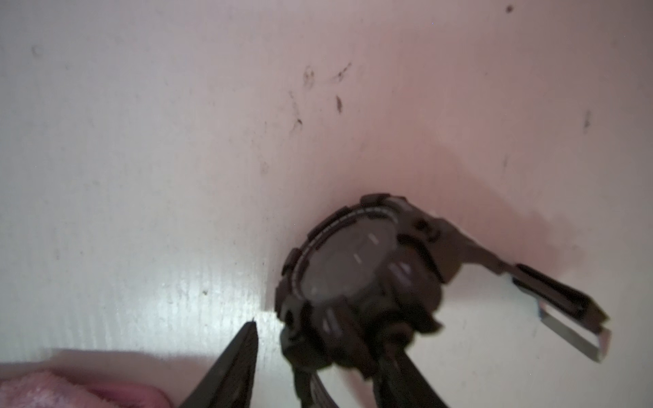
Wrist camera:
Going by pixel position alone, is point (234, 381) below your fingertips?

yes

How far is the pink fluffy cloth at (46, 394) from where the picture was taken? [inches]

about 4.1 inches

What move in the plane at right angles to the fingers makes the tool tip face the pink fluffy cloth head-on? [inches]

left: 4.8 inches, down: 1.2 inches

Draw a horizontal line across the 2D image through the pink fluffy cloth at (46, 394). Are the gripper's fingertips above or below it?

above

